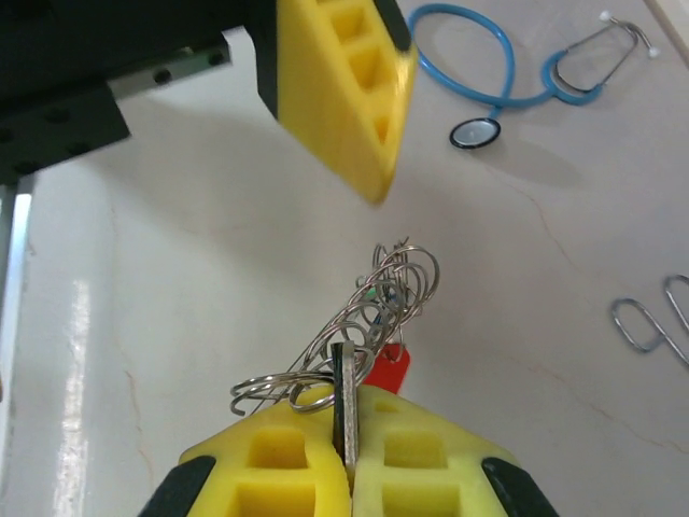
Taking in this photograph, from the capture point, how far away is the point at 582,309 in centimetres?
35.0

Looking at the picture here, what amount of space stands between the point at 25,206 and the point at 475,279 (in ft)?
1.121

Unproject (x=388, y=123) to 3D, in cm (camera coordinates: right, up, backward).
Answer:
(1.1, 3.3, -10.5)

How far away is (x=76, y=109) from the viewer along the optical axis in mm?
123

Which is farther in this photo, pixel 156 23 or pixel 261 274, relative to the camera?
pixel 261 274

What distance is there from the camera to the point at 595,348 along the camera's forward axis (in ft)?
1.107

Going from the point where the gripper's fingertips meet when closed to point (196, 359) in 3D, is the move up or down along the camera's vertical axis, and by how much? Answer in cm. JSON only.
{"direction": "down", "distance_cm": 3.3}

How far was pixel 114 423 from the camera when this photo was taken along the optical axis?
255 millimetres

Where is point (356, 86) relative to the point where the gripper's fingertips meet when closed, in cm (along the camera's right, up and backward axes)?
(0.2, 7.6, -1.0)

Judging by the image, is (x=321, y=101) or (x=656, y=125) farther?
(x=656, y=125)

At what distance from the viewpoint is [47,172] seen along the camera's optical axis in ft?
1.025

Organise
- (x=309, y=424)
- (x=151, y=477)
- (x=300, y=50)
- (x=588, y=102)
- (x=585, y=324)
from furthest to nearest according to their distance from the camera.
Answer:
1. (x=588, y=102)
2. (x=585, y=324)
3. (x=151, y=477)
4. (x=300, y=50)
5. (x=309, y=424)

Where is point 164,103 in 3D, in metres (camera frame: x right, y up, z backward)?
(-0.151, 0.131, -0.356)

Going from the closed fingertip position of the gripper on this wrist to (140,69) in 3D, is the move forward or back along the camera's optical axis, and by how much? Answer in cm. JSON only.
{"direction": "forward", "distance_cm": 3.3}

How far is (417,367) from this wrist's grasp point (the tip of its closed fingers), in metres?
0.222

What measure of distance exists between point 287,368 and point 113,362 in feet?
0.366

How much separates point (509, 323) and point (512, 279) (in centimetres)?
3.9

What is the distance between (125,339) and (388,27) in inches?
10.00

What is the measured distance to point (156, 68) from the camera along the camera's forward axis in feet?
0.426

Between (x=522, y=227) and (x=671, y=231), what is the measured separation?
16.2cm

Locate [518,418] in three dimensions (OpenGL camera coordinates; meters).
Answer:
(0.127, -0.115, -0.303)

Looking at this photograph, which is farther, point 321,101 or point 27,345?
point 27,345

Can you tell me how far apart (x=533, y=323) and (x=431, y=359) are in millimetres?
94

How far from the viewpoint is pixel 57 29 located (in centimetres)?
10.5

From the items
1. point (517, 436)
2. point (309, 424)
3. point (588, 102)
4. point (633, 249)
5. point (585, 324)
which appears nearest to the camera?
point (309, 424)

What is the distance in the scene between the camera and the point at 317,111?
0.122 m

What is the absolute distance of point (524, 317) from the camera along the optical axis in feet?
1.106
